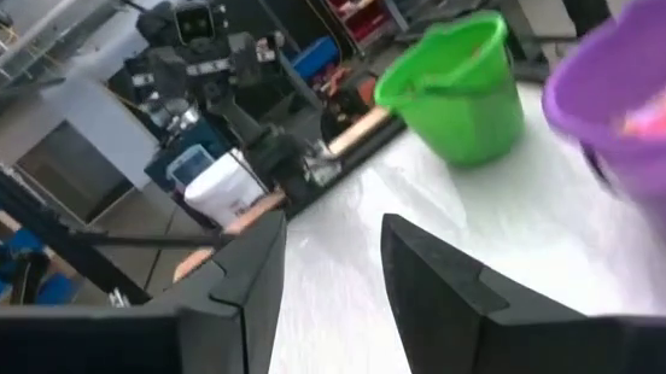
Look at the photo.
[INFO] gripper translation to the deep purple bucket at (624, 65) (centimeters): right: 23.6, then up: 1.8, then forward: 20.5
